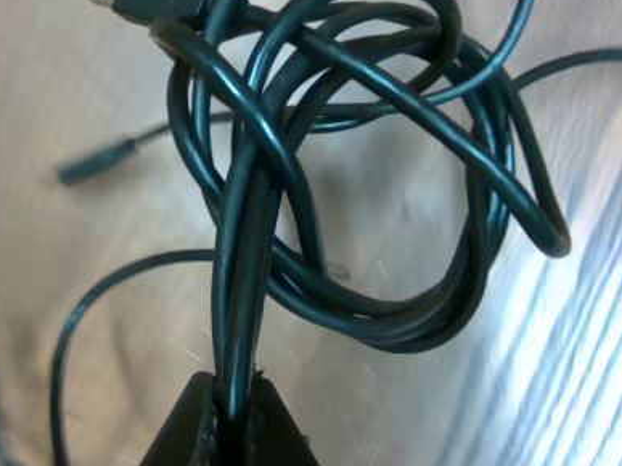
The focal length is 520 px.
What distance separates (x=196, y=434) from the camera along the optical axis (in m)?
0.069

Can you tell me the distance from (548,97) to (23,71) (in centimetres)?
23.0

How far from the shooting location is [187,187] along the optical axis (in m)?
0.226

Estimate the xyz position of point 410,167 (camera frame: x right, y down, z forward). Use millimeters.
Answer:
(40, -27, 221)

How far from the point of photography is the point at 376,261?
0.732 ft

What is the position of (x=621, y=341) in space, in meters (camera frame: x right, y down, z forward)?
(0.118, 0.042, 0.220)

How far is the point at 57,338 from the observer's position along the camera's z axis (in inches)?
9.14

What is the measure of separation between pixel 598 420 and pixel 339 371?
0.100 m

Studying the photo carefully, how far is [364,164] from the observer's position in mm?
222

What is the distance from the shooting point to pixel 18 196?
23.1 centimetres

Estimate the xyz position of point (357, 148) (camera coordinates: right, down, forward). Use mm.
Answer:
(19, -35, 222)

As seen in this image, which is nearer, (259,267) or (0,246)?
(259,267)

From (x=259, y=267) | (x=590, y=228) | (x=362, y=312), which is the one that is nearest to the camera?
(x=259, y=267)

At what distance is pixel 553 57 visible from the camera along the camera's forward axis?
216 millimetres

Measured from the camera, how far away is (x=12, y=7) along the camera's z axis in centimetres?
22.8

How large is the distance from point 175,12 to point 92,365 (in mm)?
174

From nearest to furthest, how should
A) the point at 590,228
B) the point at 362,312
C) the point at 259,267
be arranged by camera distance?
1. the point at 259,267
2. the point at 362,312
3. the point at 590,228

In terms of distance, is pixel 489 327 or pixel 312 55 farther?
pixel 489 327

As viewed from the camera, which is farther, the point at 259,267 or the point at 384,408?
the point at 384,408

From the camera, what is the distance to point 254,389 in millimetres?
84

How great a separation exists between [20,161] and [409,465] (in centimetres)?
21.9

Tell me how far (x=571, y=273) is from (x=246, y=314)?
175 mm
